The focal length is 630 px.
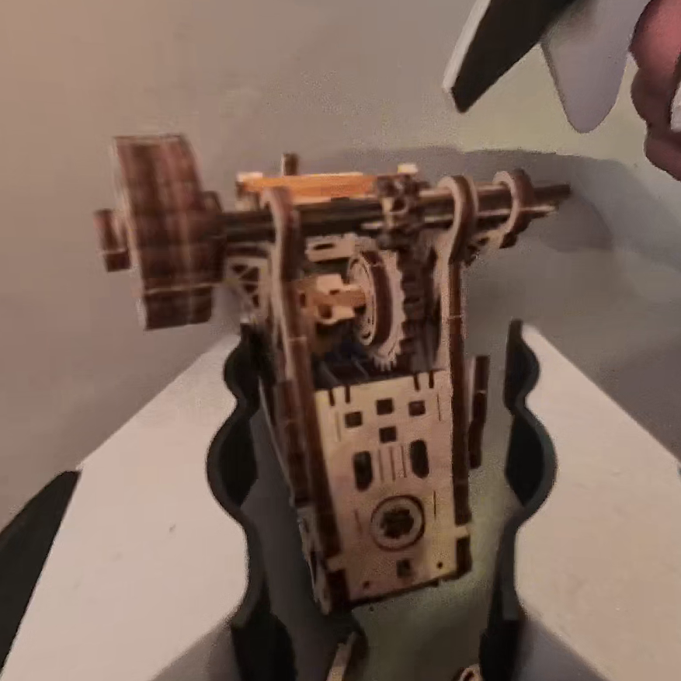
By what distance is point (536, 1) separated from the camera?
137mm

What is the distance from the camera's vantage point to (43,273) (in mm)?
165

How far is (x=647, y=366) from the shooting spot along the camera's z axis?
0.720 feet

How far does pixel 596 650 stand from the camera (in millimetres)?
62

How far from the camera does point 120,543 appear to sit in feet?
0.26

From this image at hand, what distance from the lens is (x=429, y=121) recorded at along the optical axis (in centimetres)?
23.2
